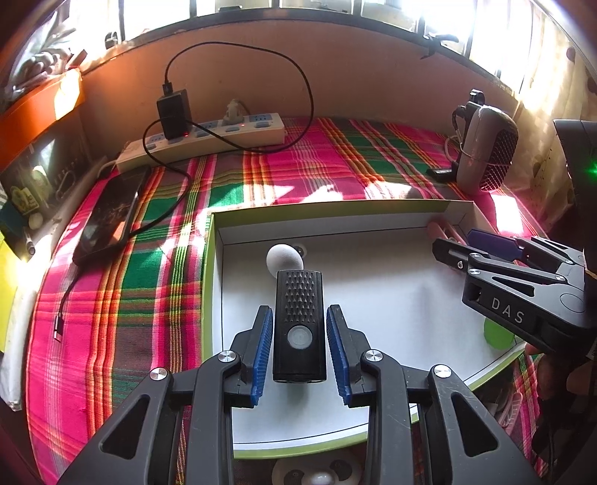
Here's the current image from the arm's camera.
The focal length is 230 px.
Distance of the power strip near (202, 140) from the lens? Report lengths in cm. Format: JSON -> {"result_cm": 26}
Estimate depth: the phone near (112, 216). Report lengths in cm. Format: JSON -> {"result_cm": 18}
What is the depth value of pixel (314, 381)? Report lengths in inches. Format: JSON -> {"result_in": 4}
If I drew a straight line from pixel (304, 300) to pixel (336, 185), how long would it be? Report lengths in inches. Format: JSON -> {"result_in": 6}
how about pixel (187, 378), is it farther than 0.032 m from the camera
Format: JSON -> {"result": true}
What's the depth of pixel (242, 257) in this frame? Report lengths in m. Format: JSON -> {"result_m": 0.17}
